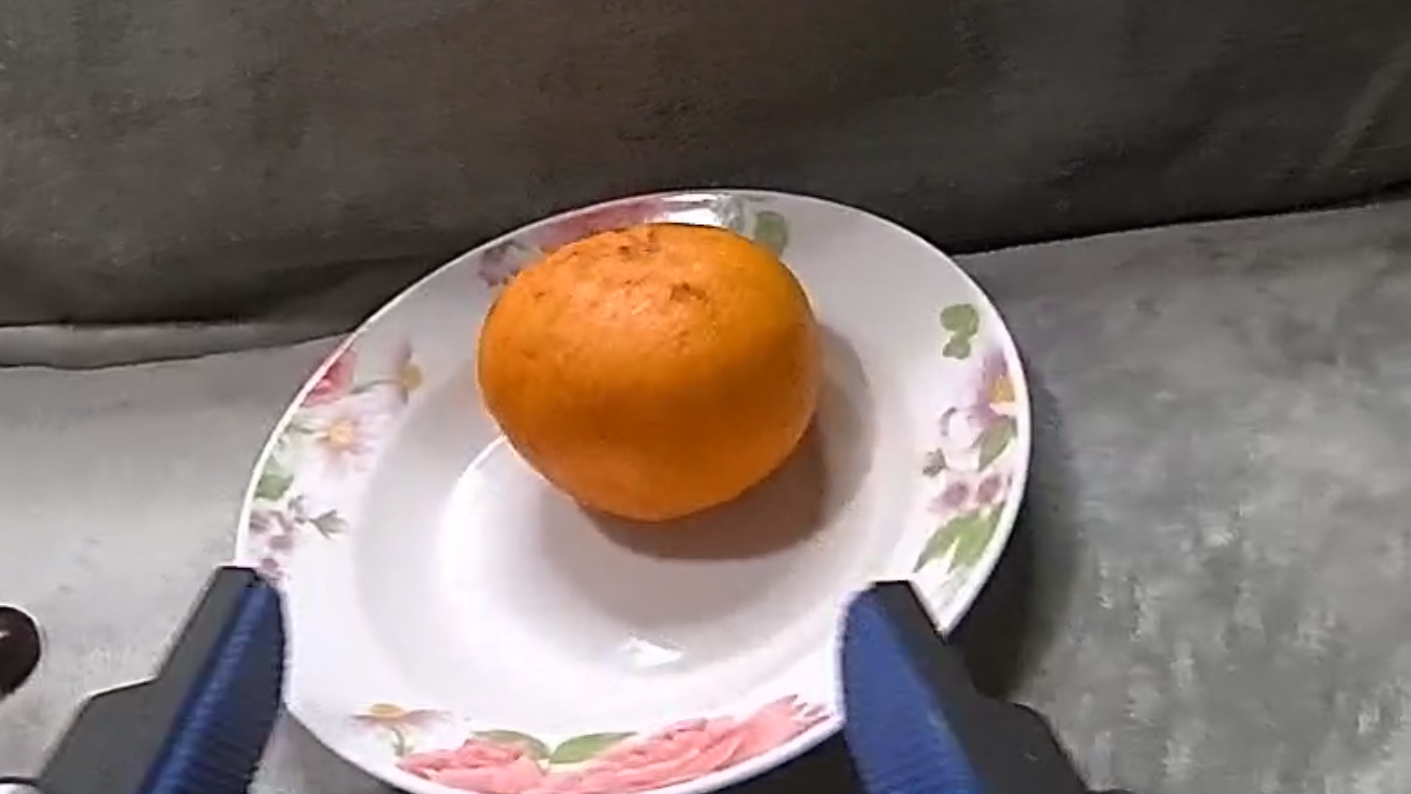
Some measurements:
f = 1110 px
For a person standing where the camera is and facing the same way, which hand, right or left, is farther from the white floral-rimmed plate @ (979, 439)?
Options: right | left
left
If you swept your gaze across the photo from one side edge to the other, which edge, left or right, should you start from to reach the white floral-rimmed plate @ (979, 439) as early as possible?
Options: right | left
right
